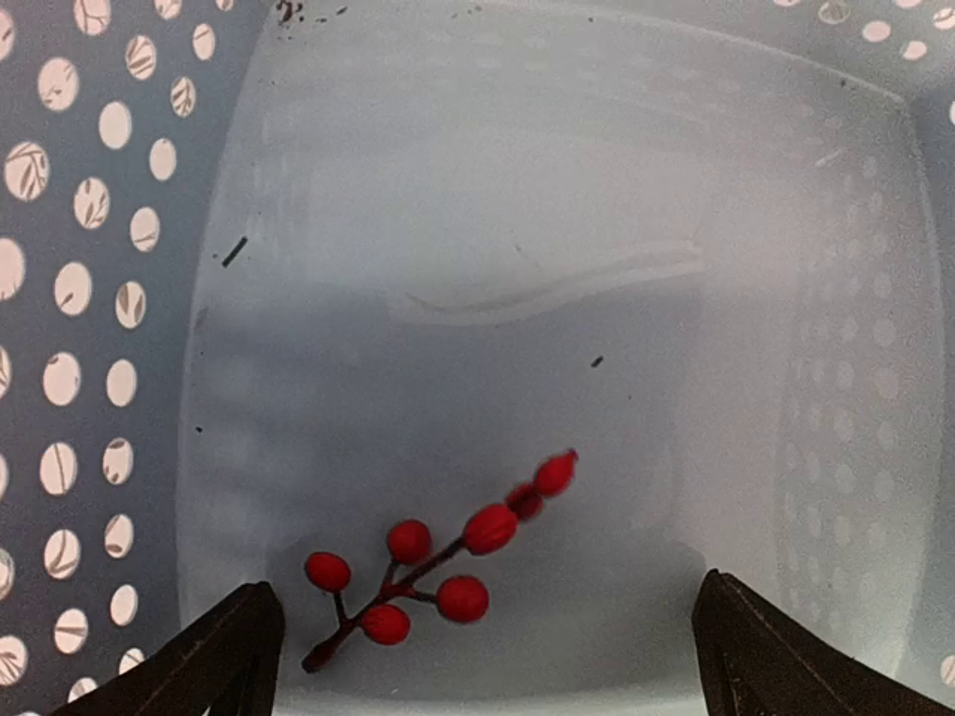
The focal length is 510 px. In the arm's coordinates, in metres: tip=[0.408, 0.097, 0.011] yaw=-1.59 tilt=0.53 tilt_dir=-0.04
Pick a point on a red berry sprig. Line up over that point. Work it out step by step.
Red berry sprig: at (463, 600)
Spot straight below the gripper: (485, 612)
Gap right in the picture ≈ -0.004 m
Gap up in the picture ≈ 0.003 m
Picture right, in the arm's axes = (cos(yaw), sin(yaw)) = (cos(-1.59), sin(-1.59)) = (-0.019, -1.000)
Picture up, in the arm's axes = (-sin(yaw), cos(yaw)) = (1.000, -0.019)
Move = gap right × picture right + gap up × picture up = -0.004 × (-0.019, -1.000) + 0.003 × (1.000, -0.019) = (0.003, 0.004) m
Target = tip + move = (0.408, 0.097) + (0.003, 0.004) = (0.411, 0.101) m
Length of the move = √(0.003² + 0.004²) = 0.005 m
Lined up to begin with (within 0.02 m)? 0.005 < 0.02, so yes
